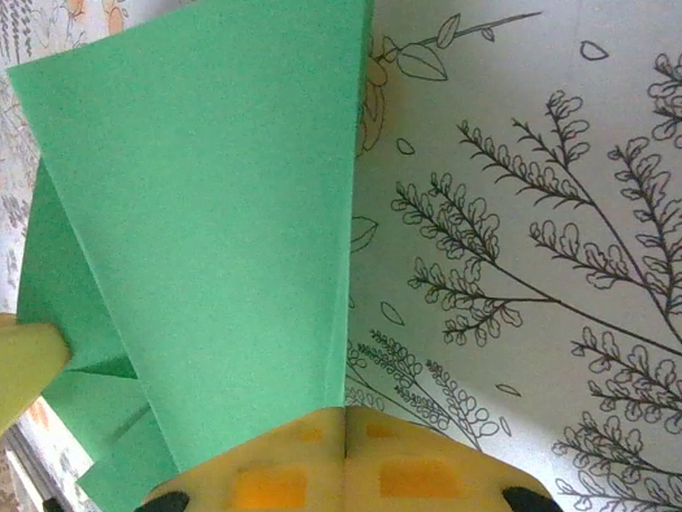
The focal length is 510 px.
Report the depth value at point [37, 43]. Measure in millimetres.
239
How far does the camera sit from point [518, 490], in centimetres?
6.3
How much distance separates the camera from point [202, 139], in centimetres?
11.0
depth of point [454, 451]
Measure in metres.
0.073
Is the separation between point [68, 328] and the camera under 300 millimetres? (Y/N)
Y
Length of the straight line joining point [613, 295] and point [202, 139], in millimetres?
85
